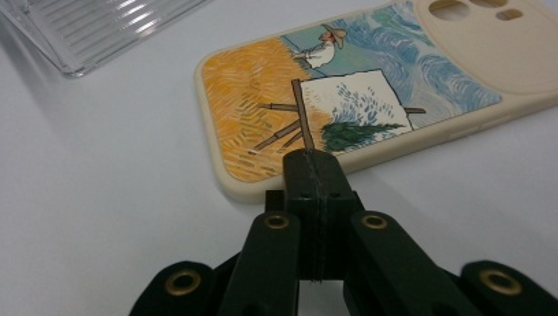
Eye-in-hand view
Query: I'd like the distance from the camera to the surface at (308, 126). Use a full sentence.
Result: The depth of the surface at (308, 126) is 10.7 centimetres.
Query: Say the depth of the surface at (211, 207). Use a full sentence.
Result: Seen from the camera, the surface at (211, 207) lies at a depth of 12.0 centimetres.
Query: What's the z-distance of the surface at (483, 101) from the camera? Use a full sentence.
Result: Looking through the camera, the surface at (483, 101) is about 11.8 centimetres away.
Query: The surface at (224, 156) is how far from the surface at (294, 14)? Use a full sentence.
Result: Between the surface at (294, 14) and the surface at (224, 156), the distance is 10.5 centimetres.
